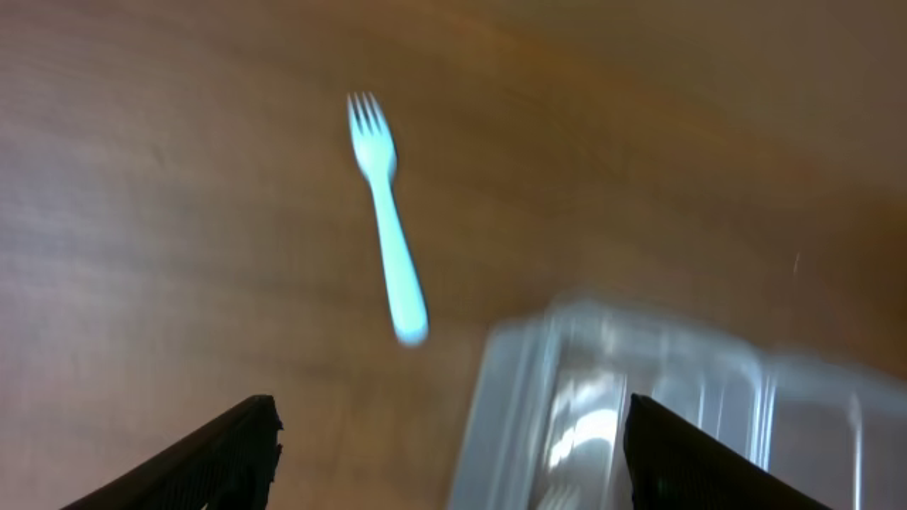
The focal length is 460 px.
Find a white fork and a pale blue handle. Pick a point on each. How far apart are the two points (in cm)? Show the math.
White fork: at (373, 142), depth ≈ 30.6 cm
Pale blue handle: at (404, 292), depth ≈ 29.6 cm
Difference in the image plane ≈ 10.1 cm
Depth difference = 30.6 - 29.6 = 1.0 cm
Distance = √(difference in the image plane² + depth difference²) = √(10.1² + 1.0²) = 10.1 cm
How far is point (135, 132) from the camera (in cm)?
26.3
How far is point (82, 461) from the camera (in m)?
0.231
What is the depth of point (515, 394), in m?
0.306
